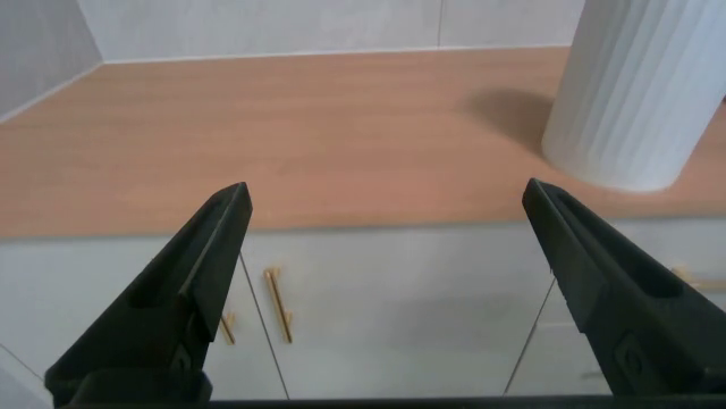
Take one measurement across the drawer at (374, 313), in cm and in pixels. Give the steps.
Physical size ≈ 36.0 cm
Edges: (263, 317), (538, 308)
Apparent size = √((538 - 263)² + (317 - 308)²) = 275 px
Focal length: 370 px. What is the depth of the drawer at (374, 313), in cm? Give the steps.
Depth = focal length · physical size / apparent size = 370 · 36.0 / 275 = 48.4 cm
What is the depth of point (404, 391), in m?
0.632
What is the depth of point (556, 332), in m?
0.516
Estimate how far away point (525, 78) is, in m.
0.639
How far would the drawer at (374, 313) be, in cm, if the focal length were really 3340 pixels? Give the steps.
Depth = focal length · physical size / apparent size = 3340 · 36.0 / 275 = 437.2 cm
